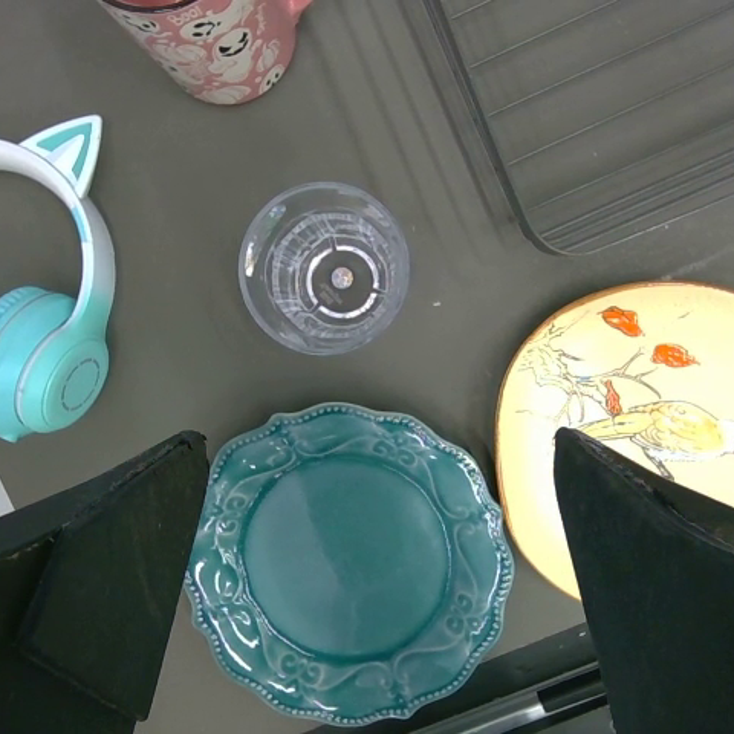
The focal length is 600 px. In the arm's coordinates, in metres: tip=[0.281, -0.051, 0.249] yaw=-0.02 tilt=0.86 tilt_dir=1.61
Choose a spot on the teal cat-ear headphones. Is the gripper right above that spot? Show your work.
Teal cat-ear headphones: pixel (26, 370)
Spot straight below the gripper: (405, 393)
Offset right in the image ≈ -0.201 m
Offset up in the image ≈ 0.015 m
Image right, in the arm's axes = (cos(yaw), sin(yaw)) = (cos(-0.02), sin(-0.02)) = (1.000, -0.020)
Image up, in the arm's axes = (-sin(yaw), cos(yaw)) = (0.020, 1.000)
Move = offset right × image right + offset up × image up = -0.201 × (1.000, -0.020) + 0.015 × (0.020, 1.000) = (-0.201, 0.019) m
Target = tip + move = (0.281, -0.051) + (-0.201, 0.019) = (0.080, -0.032) m
Distance to move = √((-0.201)² + 0.019²) = 0.202 m
Lined up (within 0.02 m)? 0.202 ≥ 0.02, so no
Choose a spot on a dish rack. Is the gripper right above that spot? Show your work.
Dish rack: pixel (626, 115)
Spot straight below the gripper: (405, 393)
Offset right in the image ≈ 0.135 m
Offset up in the image ≈ 0.170 m
Image right, in the arm's axes = (cos(yaw), sin(yaw)) = (cos(-0.02), sin(-0.02)) = (1.000, -0.020)
Image up, in the arm's axes = (-sin(yaw), cos(yaw)) = (0.020, 1.000)
Move = offset right × image right + offset up × image up = 0.135 × (1.000, -0.020) + 0.170 × (0.020, 1.000) = (0.138, 0.167) m
Target = tip + move = (0.281, -0.051) + (0.138, 0.167) = (0.419, 0.116) m
Distance to move = √(0.138² + 0.167²) = 0.217 m
Lined up (within 0.02 m)? 0.217 ≥ 0.02, so no
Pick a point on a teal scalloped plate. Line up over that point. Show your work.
Teal scalloped plate: pixel (350, 572)
Spot straight below the gripper: (405, 393)
Offset right in the image ≈ -0.035 m
Offset up in the image ≈ -0.115 m
Image right, in the arm's axes = (cos(yaw), sin(yaw)) = (cos(-0.02), sin(-0.02)) = (1.000, -0.020)
Image up, in the arm's axes = (-sin(yaw), cos(yaw)) = (0.020, 1.000)
Move = offset right × image right + offset up × image up = -0.035 × (1.000, -0.020) + (-0.115) × (0.020, 1.000) = (-0.037, -0.114) m
Target = tip + move = (0.281, -0.051) + (-0.037, -0.114) = (0.244, -0.165) m
Distance to move = √((-0.037)² + (-0.114)²) = 0.120 m
Lined up to begin with (within 0.02 m)? 0.120 ≥ 0.02, so no
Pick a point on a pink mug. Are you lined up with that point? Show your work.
Pink mug: pixel (228, 49)
Spot straight below the gripper: (405, 393)
Offset right in the image ≈ -0.089 m
Offset up in the image ≈ 0.180 m
Image right, in the arm's axes = (cos(yaw), sin(yaw)) = (cos(-0.02), sin(-0.02)) = (1.000, -0.020)
Image up, in the arm's axes = (-sin(yaw), cos(yaw)) = (0.020, 1.000)
Move = offset right × image right + offset up × image up = -0.089 × (1.000, -0.020) + 0.180 × (0.020, 1.000) = (-0.085, 0.182) m
Target = tip + move = (0.281, -0.051) + (-0.085, 0.182) = (0.196, 0.131) m
Distance to move = √((-0.085)² + 0.182²) = 0.201 m
Lined up (within 0.02 m)? 0.201 ≥ 0.02, so no
